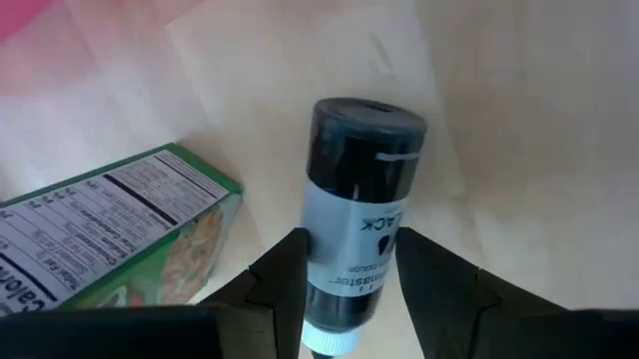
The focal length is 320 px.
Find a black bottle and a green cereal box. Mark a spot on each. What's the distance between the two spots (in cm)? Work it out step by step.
Black bottle: at (366, 134), depth ≈ 8.3 cm
Green cereal box: at (112, 235), depth ≈ 9.9 cm
Offset across the image ≈ 8.2 cm
Depth offset = 9.9 - 8.3 = 1.6 cm
Total distance = sqrt(offset across the image^2 + depth offset^2) = sqrt(8.2^2 + 1.6^2) = 8.4 cm
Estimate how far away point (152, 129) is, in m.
0.139
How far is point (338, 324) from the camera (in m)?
0.105
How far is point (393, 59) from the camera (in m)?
0.099
